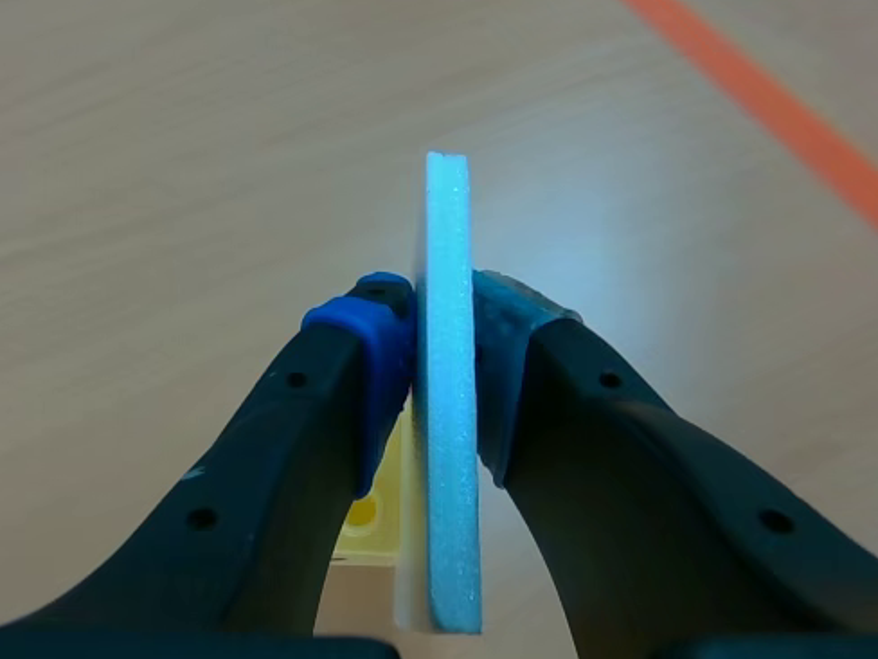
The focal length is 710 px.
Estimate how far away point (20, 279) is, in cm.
21.8
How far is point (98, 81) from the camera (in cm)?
26.7
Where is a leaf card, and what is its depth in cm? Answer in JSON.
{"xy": [448, 249], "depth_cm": 10.7}
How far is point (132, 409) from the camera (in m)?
0.193
